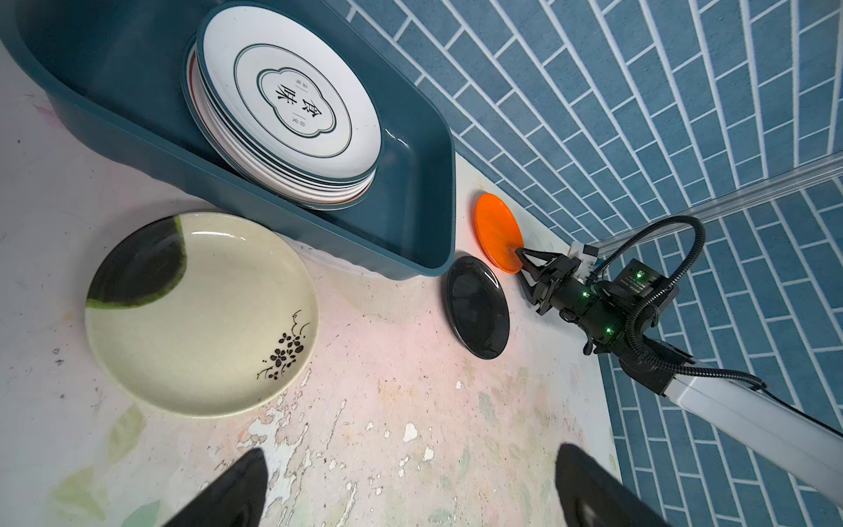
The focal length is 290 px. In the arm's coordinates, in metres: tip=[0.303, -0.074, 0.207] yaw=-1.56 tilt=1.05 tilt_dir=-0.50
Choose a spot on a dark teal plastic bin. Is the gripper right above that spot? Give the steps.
Dark teal plastic bin: pixel (101, 52)
Where the gripper would land: (242, 438)
Gap right in the image ≈ -0.152 m
Gap up in the image ≈ 0.263 m
Image right, in the arm's axes = (cos(yaw), sin(yaw)) = (cos(-1.56), sin(-1.56)) = (0.011, -1.000)
Image up, in the arm's axes = (-sin(yaw), cos(yaw)) = (1.000, 0.011)
Move = gap right × image right + gap up × image up = -0.152 × (0.011, -1.000) + 0.263 × (1.000, 0.011) = (0.261, 0.155) m
Target = tip + move = (0.303, -0.074) + (0.261, 0.155) = (0.564, 0.081) m
Length of the move = √(0.261² + 0.155²) = 0.304 m
Lined up (within 0.02 m)? 0.304 ≥ 0.02, so no
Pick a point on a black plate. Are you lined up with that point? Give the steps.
Black plate: pixel (475, 301)
Where the gripper would land: (242, 438)
Gap right in the image ≈ 0.297 m
Gap up in the image ≈ 0.170 m
Image right, in the arm's axes = (cos(yaw), sin(yaw)) = (cos(-1.56), sin(-1.56)) = (0.011, -1.000)
Image up, in the arm's axes = (-sin(yaw), cos(yaw)) = (1.000, 0.011)
Move = gap right × image right + gap up × image up = 0.297 × (0.011, -1.000) + 0.170 × (1.000, 0.011) = (0.173, -0.295) m
Target = tip + move = (0.303, -0.074) + (0.173, -0.295) = (0.476, -0.369) m
Length of the move = √(0.173² + (-0.295)²) = 0.342 m
Lined up (within 0.02 m)? 0.342 ≥ 0.02, so no
